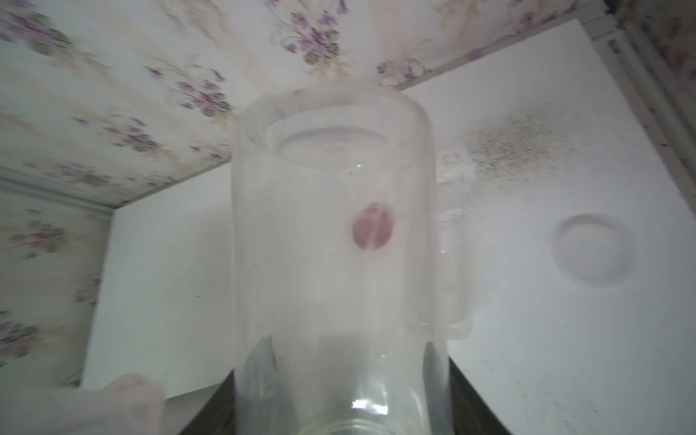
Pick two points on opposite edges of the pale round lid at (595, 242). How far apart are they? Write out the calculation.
True span ≈ 7.2 cm
Edges: (578, 280), (606, 220)
Span in pixels = √((606 − 578)² + (280 − 220)²) = 66 px
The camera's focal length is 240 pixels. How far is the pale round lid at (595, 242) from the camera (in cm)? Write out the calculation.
Depth = focal length × true span / span in pixels = 240 × 7.2 / 66 = 26.2 cm
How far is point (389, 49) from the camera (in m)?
0.410
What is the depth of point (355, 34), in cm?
38.2
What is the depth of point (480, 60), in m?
0.391
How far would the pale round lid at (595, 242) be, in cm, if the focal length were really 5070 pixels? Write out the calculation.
Depth = focal length × true span / span in pixels = 5070 × 7.2 / 66 = 553.1 cm
